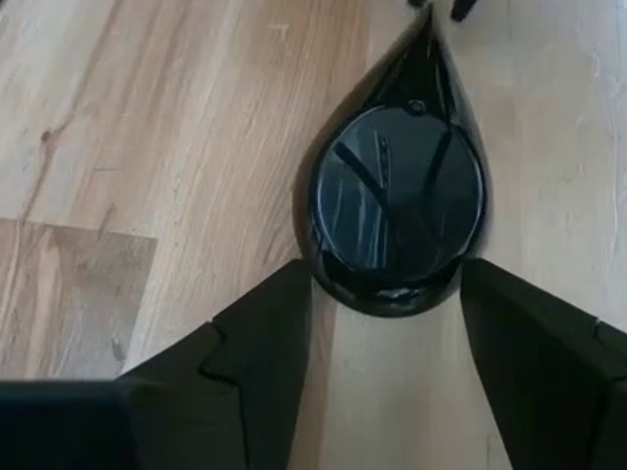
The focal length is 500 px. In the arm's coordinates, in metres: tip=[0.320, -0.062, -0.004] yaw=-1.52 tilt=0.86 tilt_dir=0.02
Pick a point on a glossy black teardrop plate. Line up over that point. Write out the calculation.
Glossy black teardrop plate: at (395, 201)
Spot straight below the gripper: (390, 285)
Error right in the picture ≈ 0.001 m
Error up in the picture ≈ 0.018 m
Picture right, in the arm's axes = (cos(yaw), sin(yaw)) = (cos(-1.52), sin(-1.52)) = (0.051, -0.999)
Picture up, in the arm's axes = (-sin(yaw), cos(yaw)) = (0.999, 0.051)
Move = error right * picture right + error up * picture up = 0.001 * (0.051, -0.999) + 0.018 * (0.999, 0.051) = (0.018, 0.000) m
New position = tip + move = (0.320, -0.062) + (0.018, 0.000) = (0.338, -0.062) m
Length of the move = sqrt(0.018^2 + 0.000^2) = 0.018 m
Lined up already (within 0.02 m)? 0.018 < 0.02, so yes
